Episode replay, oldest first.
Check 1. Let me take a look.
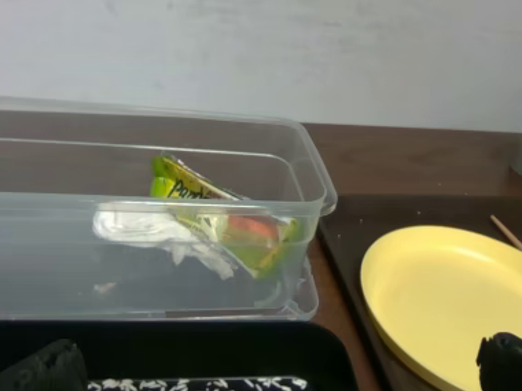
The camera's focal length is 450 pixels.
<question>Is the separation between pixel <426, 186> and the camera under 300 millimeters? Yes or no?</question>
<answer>No</answer>
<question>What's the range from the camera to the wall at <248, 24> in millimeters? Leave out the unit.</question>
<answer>554</answer>
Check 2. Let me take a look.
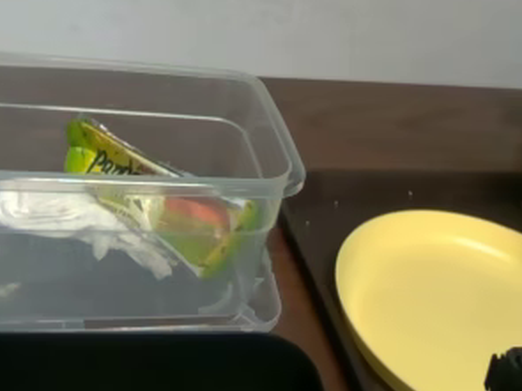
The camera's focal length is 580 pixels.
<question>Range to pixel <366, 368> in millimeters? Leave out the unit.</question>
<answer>313</answer>
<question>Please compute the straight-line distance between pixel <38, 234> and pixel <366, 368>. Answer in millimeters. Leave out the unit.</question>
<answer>184</answer>
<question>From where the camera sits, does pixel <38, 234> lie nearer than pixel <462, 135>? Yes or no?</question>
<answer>Yes</answer>
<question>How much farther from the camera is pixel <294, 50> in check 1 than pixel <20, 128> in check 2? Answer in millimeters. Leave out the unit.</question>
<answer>232</answer>
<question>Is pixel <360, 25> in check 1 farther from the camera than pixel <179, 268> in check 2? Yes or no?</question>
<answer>Yes</answer>
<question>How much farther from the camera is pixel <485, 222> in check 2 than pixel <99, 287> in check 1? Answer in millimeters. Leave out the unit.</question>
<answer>132</answer>
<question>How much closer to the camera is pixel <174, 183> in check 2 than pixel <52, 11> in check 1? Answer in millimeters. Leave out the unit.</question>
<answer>255</answer>
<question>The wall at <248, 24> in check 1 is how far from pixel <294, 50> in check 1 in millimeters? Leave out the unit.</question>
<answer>70</answer>
